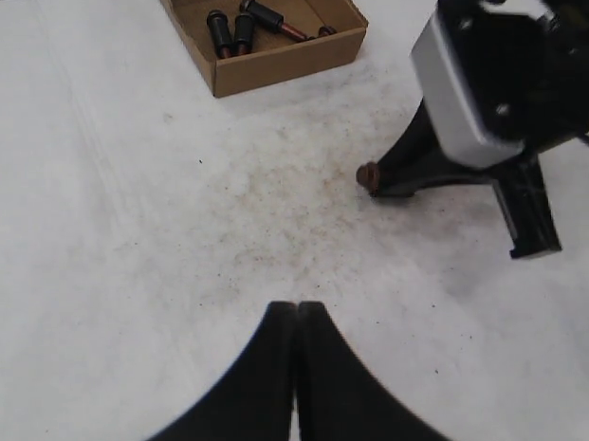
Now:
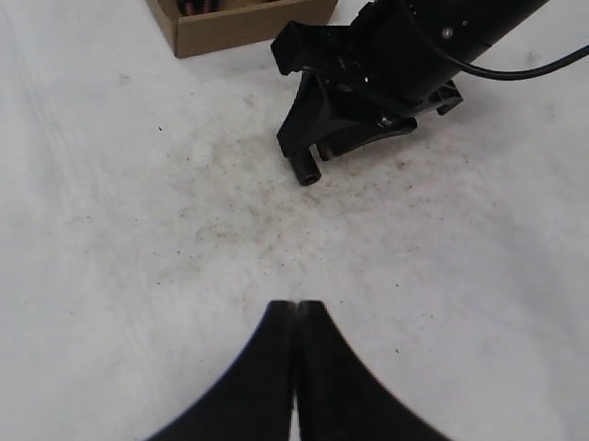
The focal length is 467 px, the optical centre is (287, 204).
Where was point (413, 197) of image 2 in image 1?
[445, 220]
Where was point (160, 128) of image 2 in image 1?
[200, 161]
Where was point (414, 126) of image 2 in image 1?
moved
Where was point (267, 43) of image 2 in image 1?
[298, 80]
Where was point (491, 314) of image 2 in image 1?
[533, 335]
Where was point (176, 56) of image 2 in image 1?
[215, 96]
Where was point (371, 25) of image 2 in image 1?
moved
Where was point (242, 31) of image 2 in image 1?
[274, 70]
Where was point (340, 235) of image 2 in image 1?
[374, 257]
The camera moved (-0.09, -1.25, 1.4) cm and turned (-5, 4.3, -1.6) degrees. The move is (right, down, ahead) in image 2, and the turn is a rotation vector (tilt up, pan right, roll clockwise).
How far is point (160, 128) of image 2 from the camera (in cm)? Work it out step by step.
Match in image 1: (200, 161)
Lens distortion: small
Without the rotation = (200, 161) rotated by (5, -4.3, 1.6) degrees = (164, 115)
Disparity in y = 115 - 128 = -13 px
Pixels from centre = 115 - 204 = -89 px
Depth = (focal length * move down - pixels from centre * move ahead) / disparity = (467 * (-1.25) - (-89) * 1.4) / (-13) = (-583.75 - (-124.6)) / (-13) = -459.15 / (-13) = 35.3 cm
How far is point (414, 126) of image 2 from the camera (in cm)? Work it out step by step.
Match in image 1: it moved, so can't triangulate
Depth ≈ 32.2 cm
